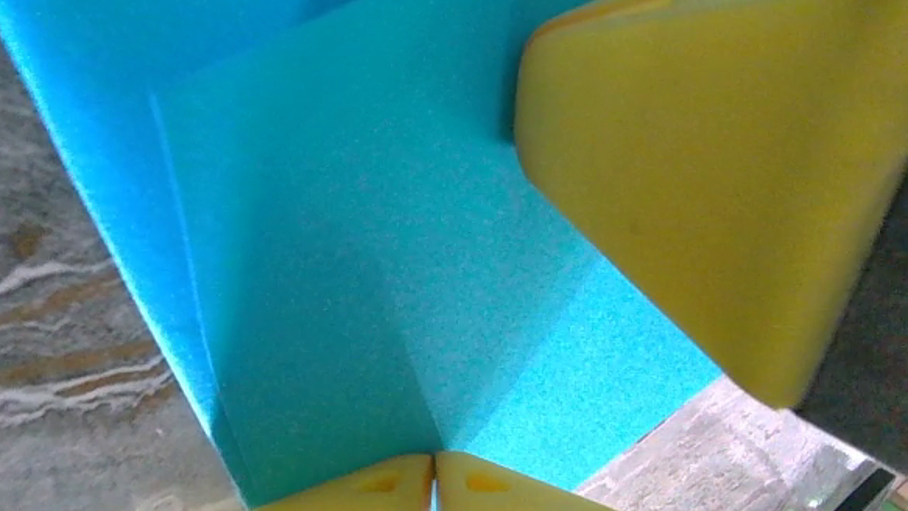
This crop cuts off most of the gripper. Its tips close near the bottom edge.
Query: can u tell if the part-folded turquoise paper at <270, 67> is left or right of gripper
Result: I'd say left.
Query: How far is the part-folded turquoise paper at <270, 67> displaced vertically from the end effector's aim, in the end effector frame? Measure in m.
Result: The part-folded turquoise paper at <270, 67> is 0.063m up.
